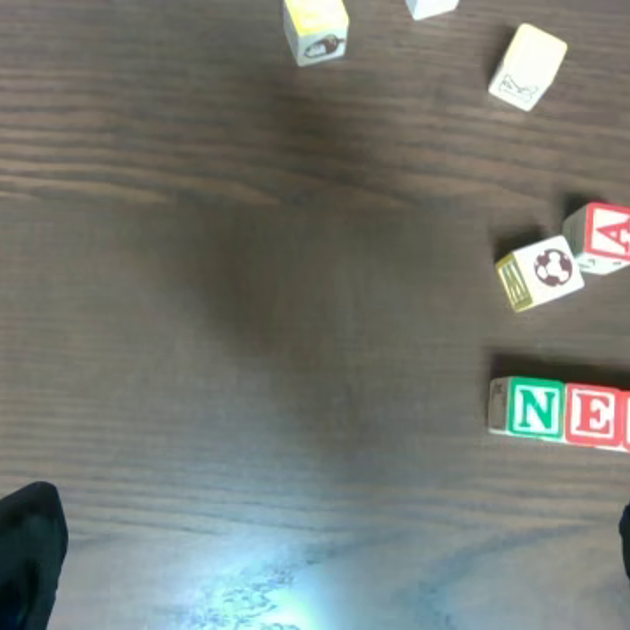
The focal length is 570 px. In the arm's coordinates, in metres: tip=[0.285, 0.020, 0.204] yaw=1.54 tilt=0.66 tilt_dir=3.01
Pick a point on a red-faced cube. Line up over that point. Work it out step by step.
Red-faced cube: at (601, 226)
Spot straight below the gripper: (302, 456)
Offset right in the picture ≈ 0.157 m
Offset up in the picture ≈ 0.123 m
Picture right, in the arm's axes = (cos(yaw), sin(yaw)) = (cos(1.54), sin(1.54)) = (0.031, 1.000)
Picture up, in the arm's axes = (-sin(yaw), cos(yaw)) = (-1.000, 0.031)
Move = offset right × picture right + offset up × picture up = 0.157 × (0.031, 1.000) + 0.123 × (-1.000, 0.031) = (-0.118, 0.161) m
Goal = tip + move = (0.285, 0.020) + (-0.118, 0.161) = (0.167, 0.181) m
Distance to move = √((-0.118)² + 0.161²) = 0.200 m
Lined up before moving (within 0.02 m)? 0.200 ≥ 0.02, so no
